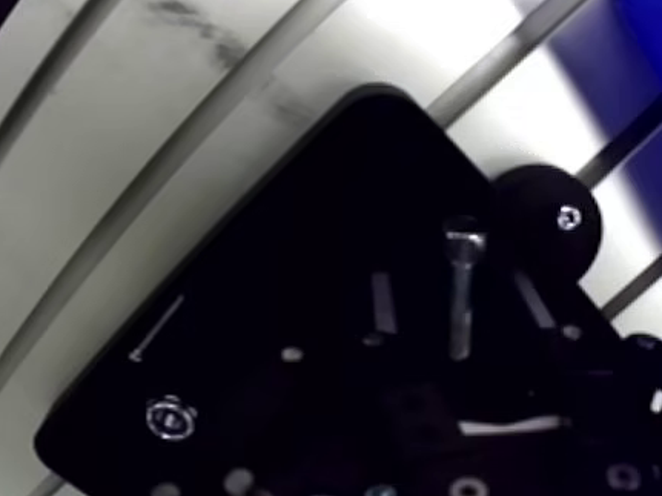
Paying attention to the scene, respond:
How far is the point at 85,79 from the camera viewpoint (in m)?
0.169

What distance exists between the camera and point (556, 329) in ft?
0.454

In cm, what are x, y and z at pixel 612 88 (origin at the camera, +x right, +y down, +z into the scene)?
(9.0, -5.1, 16.9)

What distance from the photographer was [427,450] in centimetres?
9.2

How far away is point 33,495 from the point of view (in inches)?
9.93

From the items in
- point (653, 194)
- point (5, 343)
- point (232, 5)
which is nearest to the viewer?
point (232, 5)

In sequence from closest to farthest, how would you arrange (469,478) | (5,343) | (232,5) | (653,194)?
(469,478) < (232,5) < (653,194) < (5,343)

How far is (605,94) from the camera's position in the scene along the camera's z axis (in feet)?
0.557

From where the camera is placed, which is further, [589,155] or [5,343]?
[5,343]

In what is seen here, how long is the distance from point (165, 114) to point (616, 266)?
0.532 feet

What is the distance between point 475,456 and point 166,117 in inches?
5.29

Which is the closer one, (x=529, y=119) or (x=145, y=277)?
(x=529, y=119)

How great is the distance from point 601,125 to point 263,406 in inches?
5.39

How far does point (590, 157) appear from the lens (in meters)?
0.178

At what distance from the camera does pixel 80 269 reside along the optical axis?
20.2 cm

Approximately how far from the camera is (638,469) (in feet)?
0.263

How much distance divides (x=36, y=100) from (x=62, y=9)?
0.033 m

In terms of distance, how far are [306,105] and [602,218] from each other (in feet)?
0.350

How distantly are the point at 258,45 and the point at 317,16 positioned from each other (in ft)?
0.065

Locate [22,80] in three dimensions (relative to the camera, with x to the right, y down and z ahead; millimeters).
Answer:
(-101, -54, 169)

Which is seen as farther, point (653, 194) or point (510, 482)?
point (653, 194)

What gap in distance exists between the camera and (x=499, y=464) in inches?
3.68

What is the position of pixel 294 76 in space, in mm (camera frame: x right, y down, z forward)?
(-11, -51, 169)
